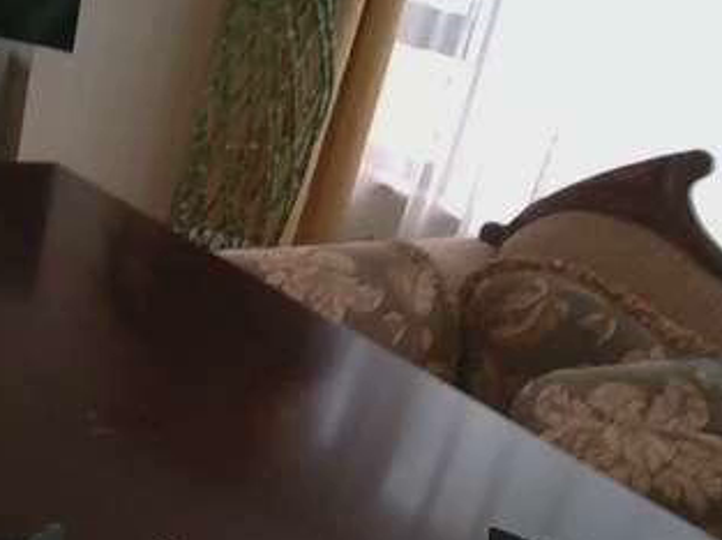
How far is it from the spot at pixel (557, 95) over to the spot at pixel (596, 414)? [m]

1.288 m

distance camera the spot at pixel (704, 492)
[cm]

123.2 cm

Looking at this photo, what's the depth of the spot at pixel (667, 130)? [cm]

230.0 cm

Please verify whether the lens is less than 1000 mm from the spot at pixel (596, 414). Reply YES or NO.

NO

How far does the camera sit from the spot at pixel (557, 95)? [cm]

246.4 cm

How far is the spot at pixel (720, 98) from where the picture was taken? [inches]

87.7 in

